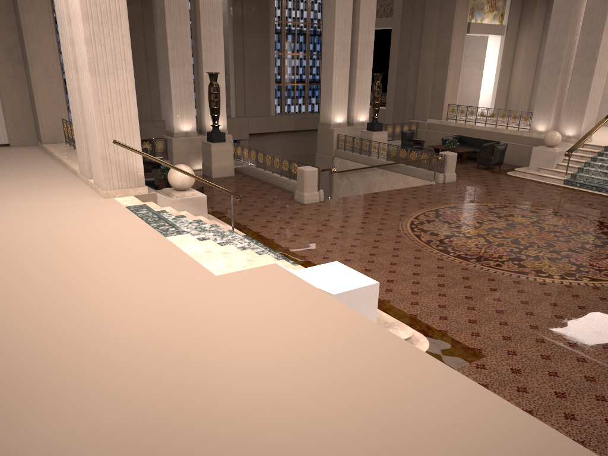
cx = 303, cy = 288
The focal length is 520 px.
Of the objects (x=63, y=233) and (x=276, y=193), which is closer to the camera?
(x=63, y=233)

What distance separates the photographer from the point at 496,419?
3.53 metres

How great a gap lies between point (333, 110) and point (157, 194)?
1087cm

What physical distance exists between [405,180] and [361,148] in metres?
3.02

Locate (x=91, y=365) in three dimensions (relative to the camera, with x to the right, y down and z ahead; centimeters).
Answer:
(-165, 60, 405)

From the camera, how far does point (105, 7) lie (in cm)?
781

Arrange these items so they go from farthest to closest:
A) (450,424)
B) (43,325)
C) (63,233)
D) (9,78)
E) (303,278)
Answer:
1. (9,78)
2. (63,233)
3. (303,278)
4. (43,325)
5. (450,424)

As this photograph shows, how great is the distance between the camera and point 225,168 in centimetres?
1505

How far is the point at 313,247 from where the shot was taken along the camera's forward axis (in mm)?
9641

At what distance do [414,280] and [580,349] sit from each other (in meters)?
2.65

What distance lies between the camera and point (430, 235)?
10468 mm

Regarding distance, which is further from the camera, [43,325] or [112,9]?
[112,9]

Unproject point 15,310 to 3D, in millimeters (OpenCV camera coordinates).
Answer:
(-2698, 207, 4887)

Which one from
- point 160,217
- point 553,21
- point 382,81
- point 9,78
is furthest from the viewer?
point 382,81

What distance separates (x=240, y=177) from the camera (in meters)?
15.2

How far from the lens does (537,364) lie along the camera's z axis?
6.03 meters

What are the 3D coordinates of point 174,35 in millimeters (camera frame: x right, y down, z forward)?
(-3615, -7025, 14575)

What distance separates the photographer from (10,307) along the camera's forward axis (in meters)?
4.93

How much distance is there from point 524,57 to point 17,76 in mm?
19348

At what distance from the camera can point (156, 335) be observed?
177 inches

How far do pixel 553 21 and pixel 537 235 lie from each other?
30.6ft

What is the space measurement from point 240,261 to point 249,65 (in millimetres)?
19088

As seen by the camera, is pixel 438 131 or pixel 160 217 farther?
pixel 438 131
